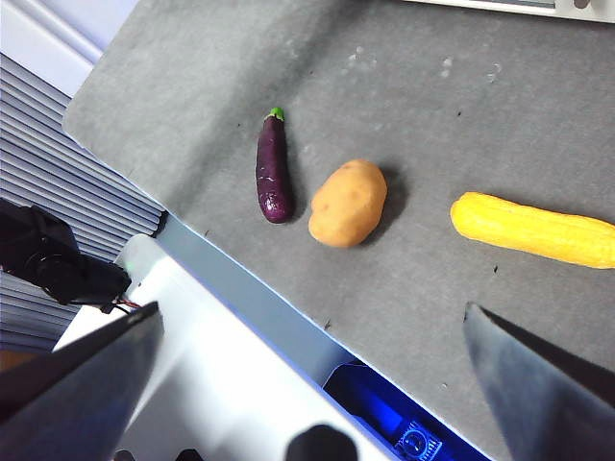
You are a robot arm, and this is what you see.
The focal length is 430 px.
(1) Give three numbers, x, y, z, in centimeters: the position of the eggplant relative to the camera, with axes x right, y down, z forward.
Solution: (-4.5, -4.3, 47.2)
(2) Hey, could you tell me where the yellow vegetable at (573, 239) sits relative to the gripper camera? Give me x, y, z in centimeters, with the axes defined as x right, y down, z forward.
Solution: (18.4, 0.7, 31.1)
